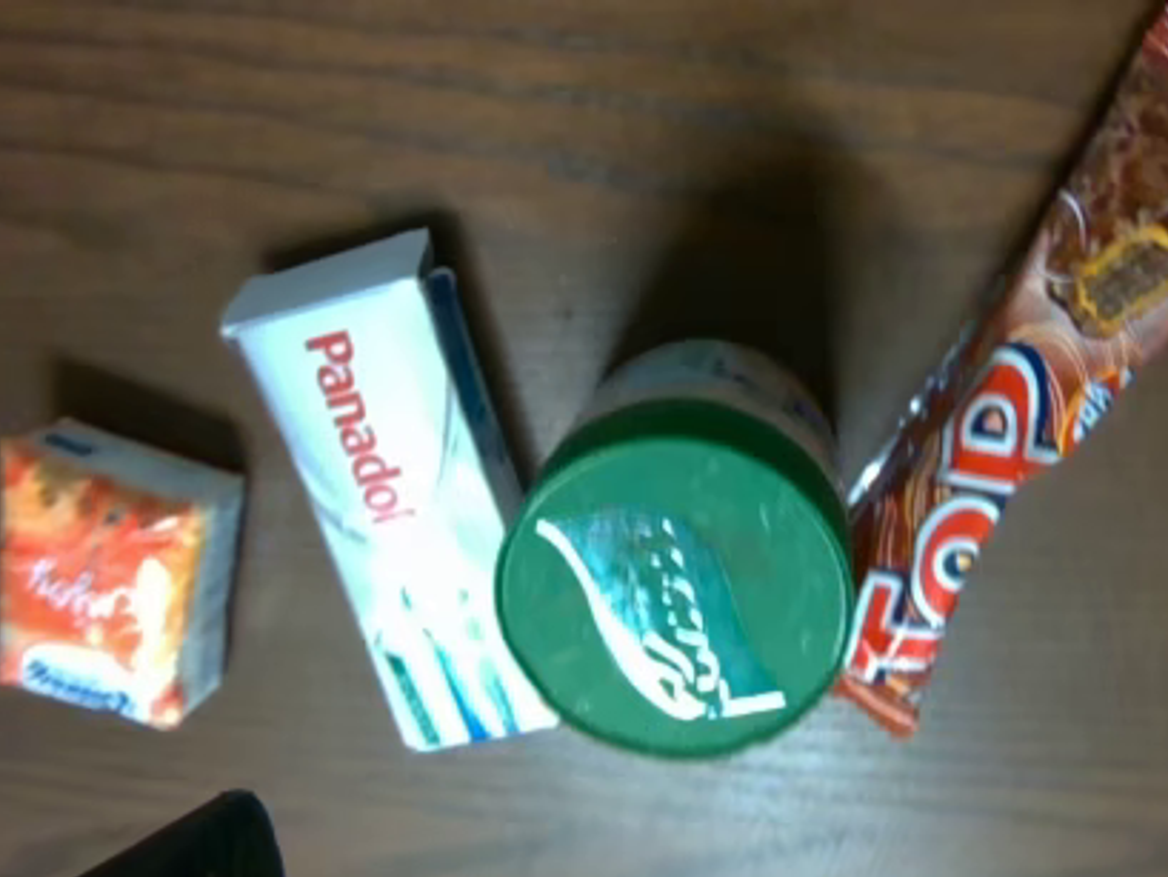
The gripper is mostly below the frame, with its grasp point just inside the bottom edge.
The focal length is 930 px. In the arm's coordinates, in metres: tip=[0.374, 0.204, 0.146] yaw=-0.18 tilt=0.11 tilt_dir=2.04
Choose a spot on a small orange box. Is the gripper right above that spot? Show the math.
Small orange box: pixel (112, 578)
Going straight down, the gripper lands at: (752, 575)
Gap right in the image ≈ -0.163 m
Gap up in the image ≈ -0.029 m
Image right, in the arm's axes = (cos(yaw), sin(yaw)) = (cos(-0.18), sin(-0.18)) = (0.984, -0.179)
Image up, in the arm's axes = (-sin(yaw), cos(yaw)) = (0.179, 0.984)
Move = gap right × image right + gap up × image up = -0.163 × (0.984, -0.179) + (-0.029) × (0.179, 0.984) = (-0.166, 0.001) m
Target = tip + move = (0.374, 0.204) + (-0.166, 0.001) = (0.208, 0.205) m
Length of the move = √((-0.166)² + 0.001²) = 0.166 m
Lined up (within 0.02 m)? 0.166 ≥ 0.02, so no
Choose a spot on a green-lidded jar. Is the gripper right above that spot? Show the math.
Green-lidded jar: pixel (675, 589)
Going straight down, the gripper lands at: (752, 575)
Gap right in the image ≈ -0.014 m
Gap up in the image ≈ -0.003 m
Image right, in the arm's axes = (cos(yaw), sin(yaw)) = (cos(-0.18), sin(-0.18)) = (0.984, -0.179)
Image up, in the arm's axes = (-sin(yaw), cos(yaw)) = (0.179, 0.984)
Move = gap right × image right + gap up × image up = -0.014 × (0.984, -0.179) + (-0.003) × (0.179, 0.984) = (-0.014, 0.000) m
Target = tip + move = (0.374, 0.204) + (-0.014, 0.000) = (0.360, 0.204) m
Length of the move = √((-0.014)² + 0.000²) = 0.014 m
Lined up (within 0.02 m)? 0.014 < 0.02, so yes
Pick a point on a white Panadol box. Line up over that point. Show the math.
White Panadol box: pixel (381, 487)
Going straight down, the gripper lands at: (752, 575)
Gap right in the image ≈ -0.093 m
Gap up in the image ≈ -0.005 m, after correcting for the viewing angle (in raw pixels, the point is above the landing spot)
Image right, in the arm's axes = (cos(yaw), sin(yaw)) = (cos(-0.18), sin(-0.18)) = (0.984, -0.179)
Image up, in the arm's axes = (-sin(yaw), cos(yaw)) = (0.179, 0.984)
Move = gap right × image right + gap up × image up = -0.093 × (0.984, -0.179) + (-0.005) × (0.179, 0.984) = (-0.092, 0.012) m
Target = tip + move = (0.374, 0.204) + (-0.092, 0.012) = (0.282, 0.216) m
Length of the move = √((-0.092)² + 0.012²) = 0.093 m
Lined up before the move (within 0.02 m)? 0.093 ≥ 0.02, so no
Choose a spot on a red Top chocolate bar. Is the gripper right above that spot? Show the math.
Red Top chocolate bar: pixel (1078, 361)
Going straight down, the gripper lands at: (752, 575)
Gap right in the image ≈ 0.069 m
Gap up in the image ≈ 0.028 m
Image right, in the arm's axes = (cos(yaw), sin(yaw)) = (cos(-0.18), sin(-0.18)) = (0.984, -0.179)
Image up, in the arm's axes = (-sin(yaw), cos(yaw)) = (0.179, 0.984)
Move = gap right × image right + gap up × image up = 0.069 × (0.984, -0.179) + 0.028 × (0.179, 0.984) = (0.073, 0.015) m
Target = tip + move = (0.374, 0.204) + (0.073, 0.015) = (0.447, 0.219) m
Length of the move = √(0.073² + 0.015²) = 0.075 m
Lined up (within 0.02 m)? 0.075 ≥ 0.02, so no
